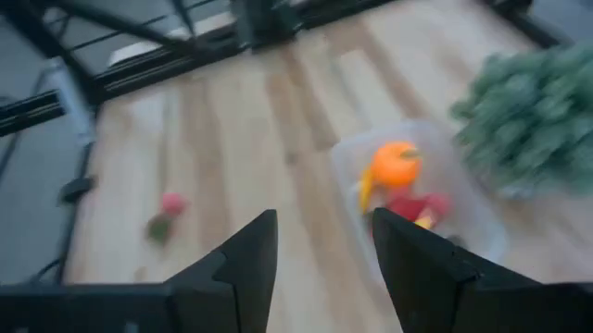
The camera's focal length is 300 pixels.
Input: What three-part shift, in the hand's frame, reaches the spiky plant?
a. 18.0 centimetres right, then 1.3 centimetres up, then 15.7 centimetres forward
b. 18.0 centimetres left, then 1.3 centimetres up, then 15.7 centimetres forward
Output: a.
